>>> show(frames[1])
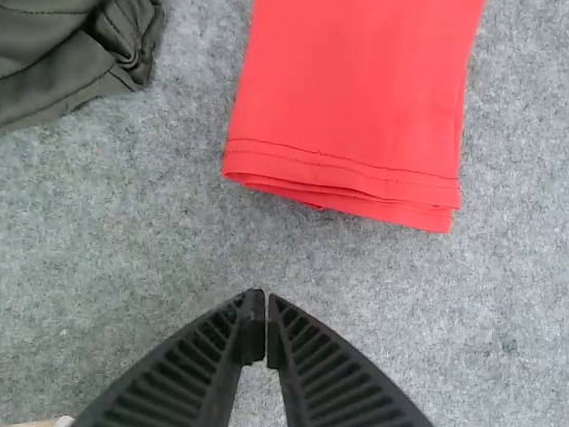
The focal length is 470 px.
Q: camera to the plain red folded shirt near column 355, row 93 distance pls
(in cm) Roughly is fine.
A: 27 centimetres
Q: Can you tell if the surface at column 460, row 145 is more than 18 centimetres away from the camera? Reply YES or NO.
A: YES
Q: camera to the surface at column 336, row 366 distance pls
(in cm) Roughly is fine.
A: 10 centimetres
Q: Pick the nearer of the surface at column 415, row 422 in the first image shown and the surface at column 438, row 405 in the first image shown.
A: The surface at column 415, row 422 in the first image shown
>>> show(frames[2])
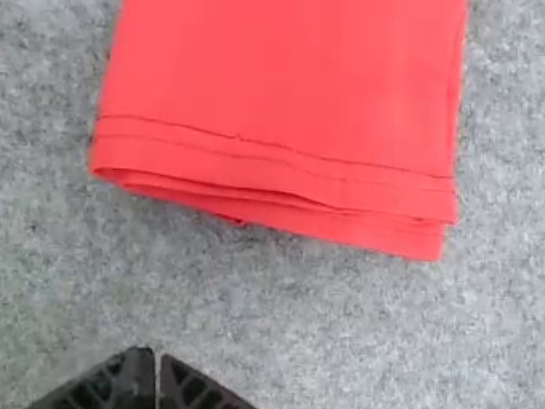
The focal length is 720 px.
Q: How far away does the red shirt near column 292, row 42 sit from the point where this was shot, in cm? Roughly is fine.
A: 27 centimetres
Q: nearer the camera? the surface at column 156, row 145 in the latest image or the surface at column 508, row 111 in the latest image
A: The surface at column 156, row 145 in the latest image
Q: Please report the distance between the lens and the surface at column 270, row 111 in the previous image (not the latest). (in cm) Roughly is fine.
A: 25 centimetres
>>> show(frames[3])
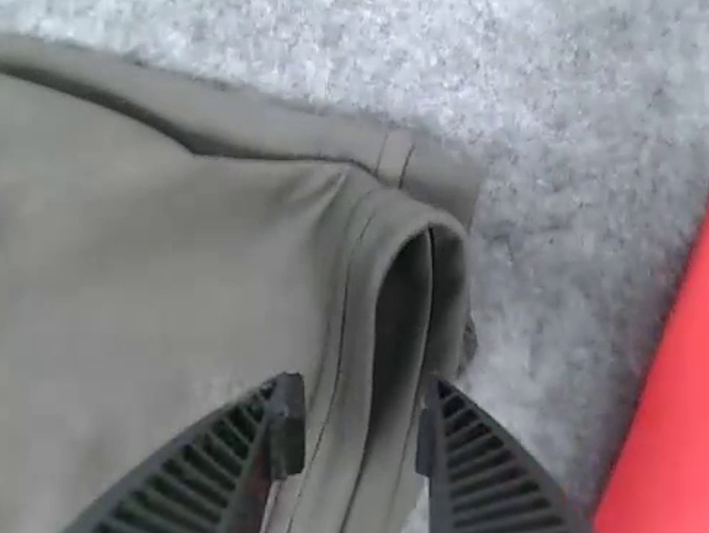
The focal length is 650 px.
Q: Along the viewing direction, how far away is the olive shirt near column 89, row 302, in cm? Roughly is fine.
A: 16 centimetres
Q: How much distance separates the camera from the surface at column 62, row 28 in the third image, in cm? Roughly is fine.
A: 18 centimetres
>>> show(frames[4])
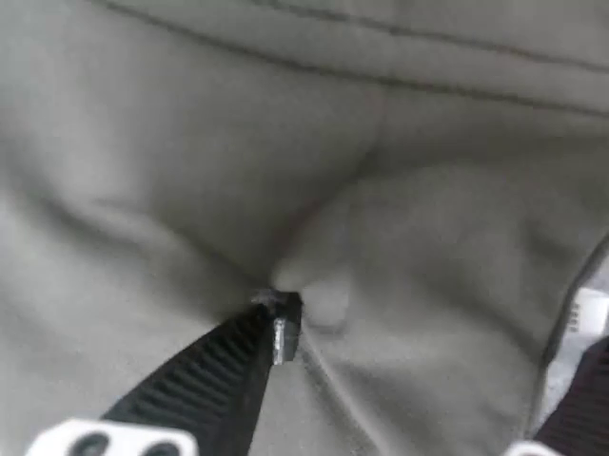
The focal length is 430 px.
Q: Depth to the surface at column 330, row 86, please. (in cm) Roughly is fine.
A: 11 centimetres
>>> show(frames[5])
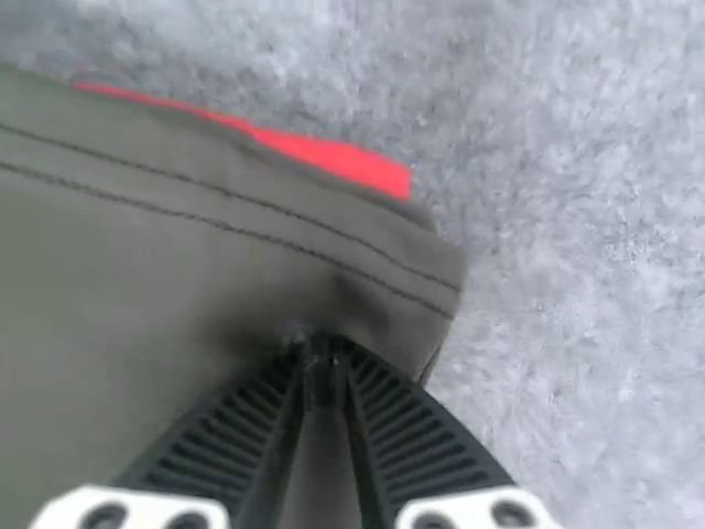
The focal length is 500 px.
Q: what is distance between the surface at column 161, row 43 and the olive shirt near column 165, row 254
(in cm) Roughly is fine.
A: 6 centimetres
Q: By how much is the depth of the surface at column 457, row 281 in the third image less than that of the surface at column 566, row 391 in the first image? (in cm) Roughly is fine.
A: 18 centimetres
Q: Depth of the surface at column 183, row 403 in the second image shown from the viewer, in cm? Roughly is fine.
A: 12 centimetres
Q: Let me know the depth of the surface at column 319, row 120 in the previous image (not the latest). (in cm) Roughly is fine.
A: 11 centimetres
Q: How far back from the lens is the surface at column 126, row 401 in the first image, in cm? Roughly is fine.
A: 9 centimetres
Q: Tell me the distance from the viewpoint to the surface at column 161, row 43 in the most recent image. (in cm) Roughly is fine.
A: 14 centimetres
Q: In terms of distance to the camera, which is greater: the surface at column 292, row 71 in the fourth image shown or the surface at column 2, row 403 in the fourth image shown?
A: The surface at column 2, row 403 in the fourth image shown
